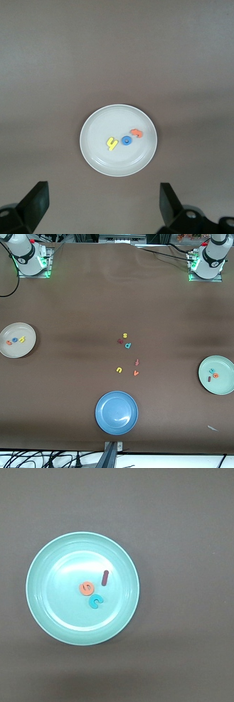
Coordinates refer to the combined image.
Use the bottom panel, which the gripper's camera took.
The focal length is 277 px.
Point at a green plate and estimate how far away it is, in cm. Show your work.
Location: (45, 617)
Edge pixels: (25, 589), (139, 589)
Size in pixels = 139 - 25 = 114 px
Real size ~ 19.8 cm
Distance = focal length * real size / size in pixels = 277 * 19.8 / 114 = 48.1 cm
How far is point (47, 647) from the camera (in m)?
0.516
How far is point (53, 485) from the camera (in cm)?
48.8
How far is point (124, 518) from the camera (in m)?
0.493
